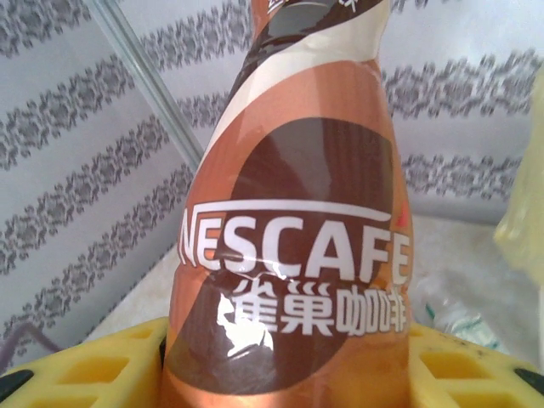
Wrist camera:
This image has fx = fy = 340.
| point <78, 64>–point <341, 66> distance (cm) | 70 |
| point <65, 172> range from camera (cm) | 62 |
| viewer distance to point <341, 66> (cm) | 7 |
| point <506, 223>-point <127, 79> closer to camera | point <506, 223> |
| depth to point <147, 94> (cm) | 71 |
